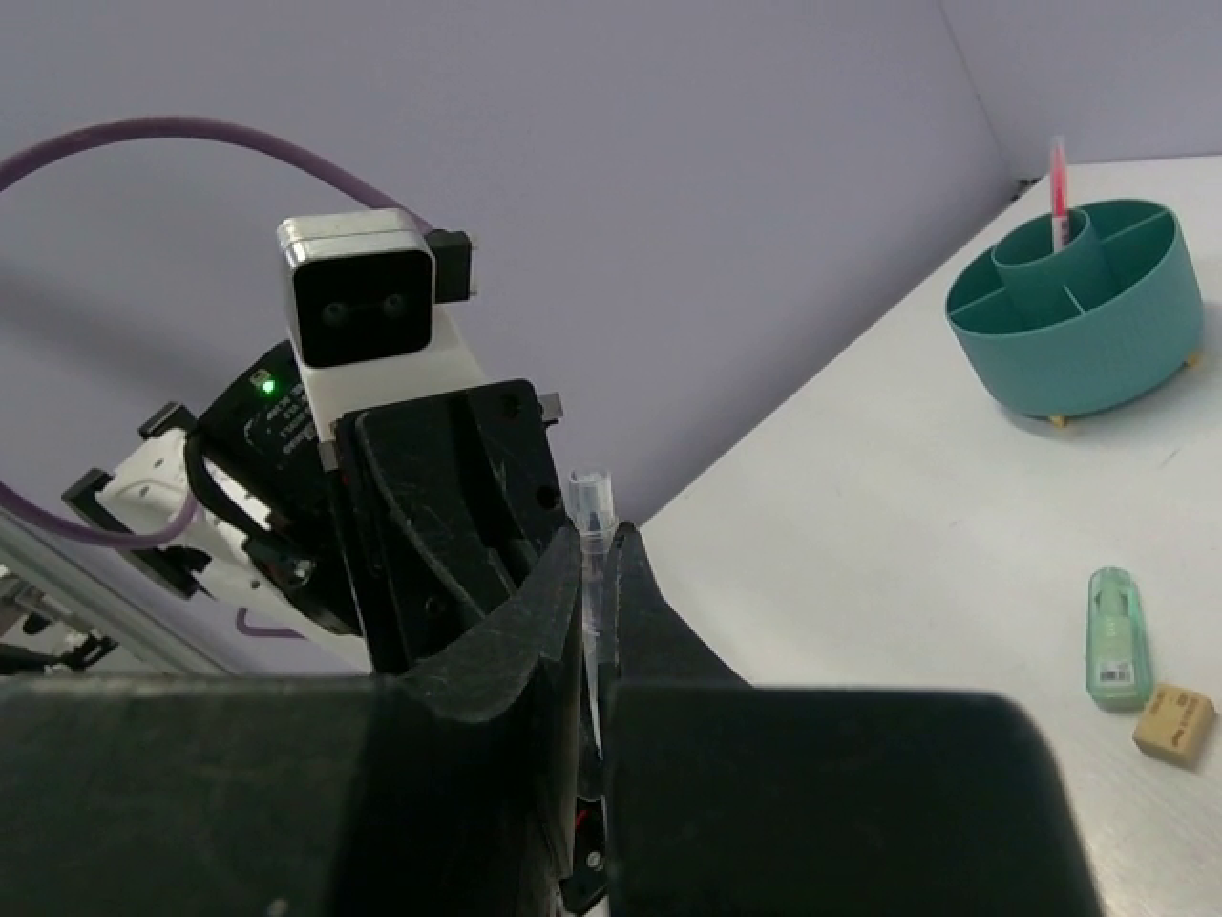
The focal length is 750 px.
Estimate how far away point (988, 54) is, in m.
0.79
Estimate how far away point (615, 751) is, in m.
0.03
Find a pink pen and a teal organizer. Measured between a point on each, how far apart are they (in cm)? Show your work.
Pink pen: pixel (1058, 172), depth ≈ 51.1 cm
Teal organizer: pixel (1066, 333), depth ≈ 47.1 cm
Gap in the image plane ≈ 11.9 cm
Depth gap = 51.1 − 47.1 = 4.0 cm
Straight-line distance = √(gap in the image plane² + depth gap²) = √(11.9² + 4.0²) = 12.6 cm
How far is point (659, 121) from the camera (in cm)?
73.7
